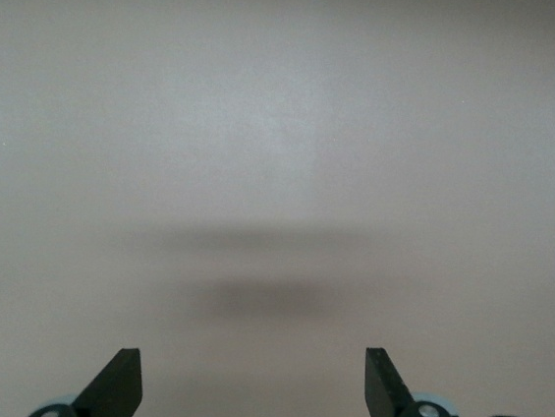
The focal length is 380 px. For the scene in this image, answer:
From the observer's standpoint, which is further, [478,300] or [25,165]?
[478,300]

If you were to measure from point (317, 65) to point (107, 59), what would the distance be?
0.26 m

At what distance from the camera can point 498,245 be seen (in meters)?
0.50

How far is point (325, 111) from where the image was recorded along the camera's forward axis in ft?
1.57

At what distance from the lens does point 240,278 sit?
49.4 centimetres

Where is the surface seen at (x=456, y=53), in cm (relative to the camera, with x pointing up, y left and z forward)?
(19.5, -22.5, 47.7)

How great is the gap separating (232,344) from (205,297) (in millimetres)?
73

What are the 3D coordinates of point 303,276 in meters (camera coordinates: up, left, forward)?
(-0.089, -0.033, 0.496)

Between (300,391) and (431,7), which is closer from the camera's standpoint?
(431,7)

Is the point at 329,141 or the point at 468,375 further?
the point at 468,375

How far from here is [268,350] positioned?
50.3cm

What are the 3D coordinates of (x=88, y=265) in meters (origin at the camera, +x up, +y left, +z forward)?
(-0.072, 0.242, 0.485)

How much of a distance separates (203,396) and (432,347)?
316 millimetres

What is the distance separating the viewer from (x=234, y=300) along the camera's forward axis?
0.50 m

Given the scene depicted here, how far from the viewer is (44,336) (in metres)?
0.49

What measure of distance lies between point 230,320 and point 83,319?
0.623ft

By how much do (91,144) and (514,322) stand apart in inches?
23.70

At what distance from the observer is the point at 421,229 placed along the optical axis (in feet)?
1.63

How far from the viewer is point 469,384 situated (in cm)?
51.7

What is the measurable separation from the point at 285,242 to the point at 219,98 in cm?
19.8

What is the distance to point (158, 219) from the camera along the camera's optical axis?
0.48 meters
